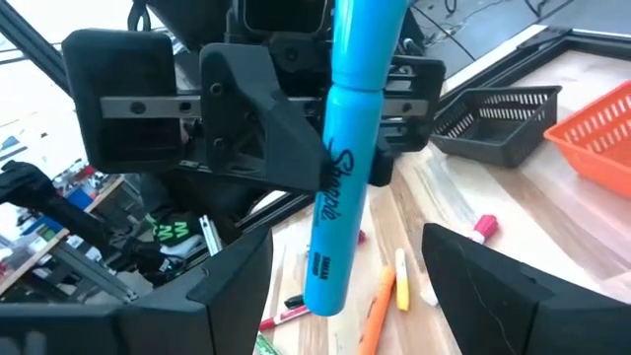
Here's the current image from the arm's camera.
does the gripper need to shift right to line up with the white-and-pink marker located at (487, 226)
yes
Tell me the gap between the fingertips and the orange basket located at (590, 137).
~36.4 centimetres
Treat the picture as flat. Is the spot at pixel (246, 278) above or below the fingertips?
below
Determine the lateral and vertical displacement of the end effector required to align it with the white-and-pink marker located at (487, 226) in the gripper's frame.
right: 17.5 centimetres, down: 11.4 centimetres
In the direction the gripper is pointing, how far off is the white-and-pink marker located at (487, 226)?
~21.2 centimetres
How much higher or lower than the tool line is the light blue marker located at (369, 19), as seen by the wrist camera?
up: 6.5 centimetres
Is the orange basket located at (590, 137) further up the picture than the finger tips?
yes
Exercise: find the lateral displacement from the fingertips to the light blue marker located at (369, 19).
right: 0.3 centimetres
